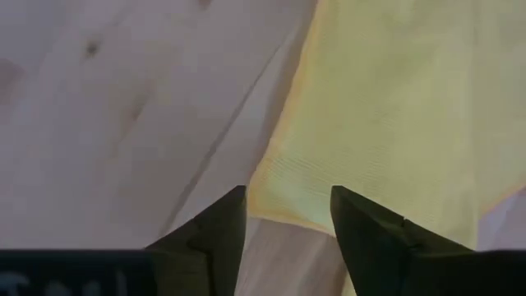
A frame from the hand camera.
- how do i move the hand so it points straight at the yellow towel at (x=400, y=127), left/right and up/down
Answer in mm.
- Shift it 81 millimetres right and 7 millimetres up.
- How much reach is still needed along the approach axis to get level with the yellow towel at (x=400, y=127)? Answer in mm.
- I'd say 76 millimetres.
